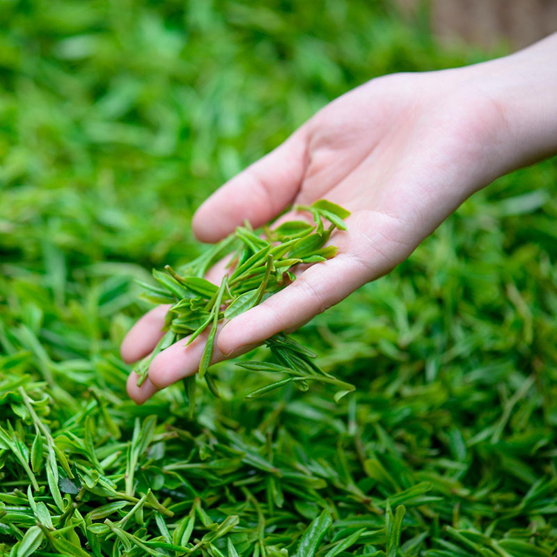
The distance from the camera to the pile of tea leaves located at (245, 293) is 33.5 centimetres.
